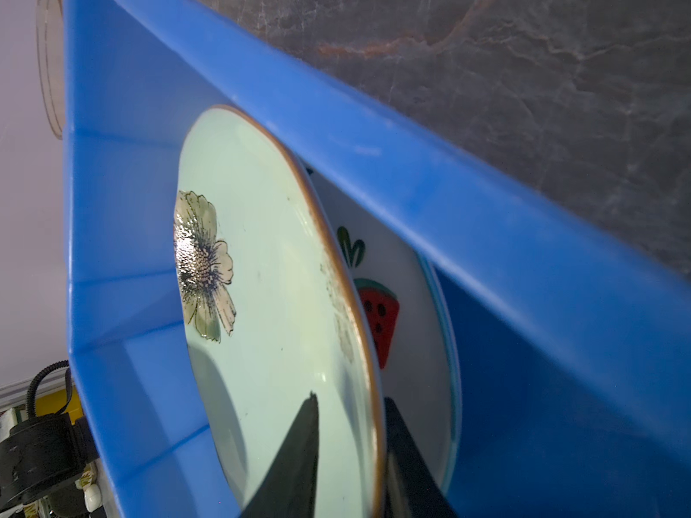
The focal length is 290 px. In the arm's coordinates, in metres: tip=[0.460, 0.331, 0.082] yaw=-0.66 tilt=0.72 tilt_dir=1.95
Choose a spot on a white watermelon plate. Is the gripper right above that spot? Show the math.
White watermelon plate: at (403, 314)
Going straight down, the gripper lands at: (385, 376)
Gap right in the picture ≈ 0.005 m
Gap up in the picture ≈ 0.024 m
Picture right, in the arm's axes = (cos(yaw), sin(yaw)) = (cos(-0.66), sin(-0.66)) = (0.790, -0.613)
Picture up, in the arm's axes = (-sin(yaw), cos(yaw)) = (0.613, 0.790)
Move = gap right * picture right + gap up * picture up = 0.005 * (0.790, -0.613) + 0.024 * (0.613, 0.790) = (0.019, 0.016) m
Target = tip + move = (0.460, 0.331) + (0.019, 0.016) = (0.479, 0.347) m
Length of the move = sqrt(0.019^2 + 0.016^2) = 0.025 m
Lined up (within 0.02 m)? 0.025 >= 0.02, so no
